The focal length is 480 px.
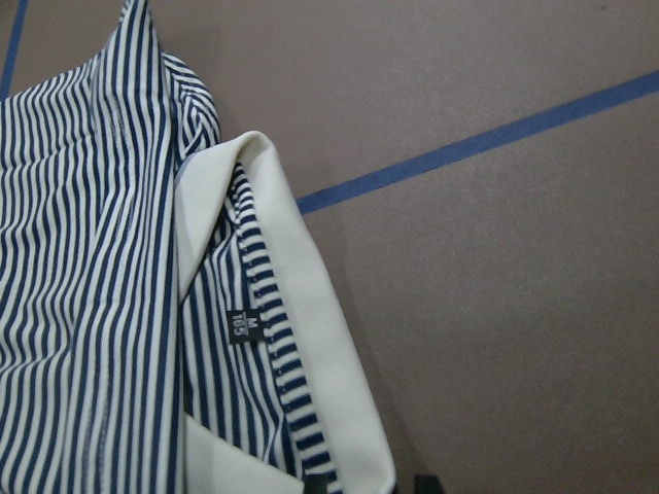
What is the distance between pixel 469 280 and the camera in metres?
0.183

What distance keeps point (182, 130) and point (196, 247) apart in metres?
0.077

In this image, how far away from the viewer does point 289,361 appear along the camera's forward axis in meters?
0.176

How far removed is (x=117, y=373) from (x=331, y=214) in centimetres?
11.0

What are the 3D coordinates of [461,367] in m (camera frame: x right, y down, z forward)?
(0.046, 0.043, 0.169)

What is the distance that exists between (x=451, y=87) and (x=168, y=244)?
152 mm

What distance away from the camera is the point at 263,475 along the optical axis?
0.528 feet

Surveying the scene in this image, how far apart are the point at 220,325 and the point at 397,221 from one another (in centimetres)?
8.6

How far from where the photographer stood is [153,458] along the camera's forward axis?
170 millimetres

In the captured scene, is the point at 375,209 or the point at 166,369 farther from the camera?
the point at 375,209

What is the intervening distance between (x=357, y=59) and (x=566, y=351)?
0.180m

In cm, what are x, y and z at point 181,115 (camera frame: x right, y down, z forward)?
(-8.0, -7.0, 25.7)

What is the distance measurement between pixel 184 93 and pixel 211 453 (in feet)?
0.623

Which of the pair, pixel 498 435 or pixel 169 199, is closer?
pixel 498 435

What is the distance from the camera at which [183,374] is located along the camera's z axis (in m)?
0.187

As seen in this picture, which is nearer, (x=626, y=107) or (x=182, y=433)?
(x=182, y=433)

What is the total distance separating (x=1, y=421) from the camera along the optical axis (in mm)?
204

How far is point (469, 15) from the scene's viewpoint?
0.819 ft

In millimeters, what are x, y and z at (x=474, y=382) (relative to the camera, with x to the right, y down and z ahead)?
(50, 48, 166)

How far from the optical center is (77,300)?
0.712 feet

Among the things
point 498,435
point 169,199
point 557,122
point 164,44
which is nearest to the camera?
point 498,435

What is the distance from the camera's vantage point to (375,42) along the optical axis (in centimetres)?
26.0

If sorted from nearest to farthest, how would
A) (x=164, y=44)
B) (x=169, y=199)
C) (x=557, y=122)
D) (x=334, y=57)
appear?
(x=557, y=122), (x=169, y=199), (x=334, y=57), (x=164, y=44)
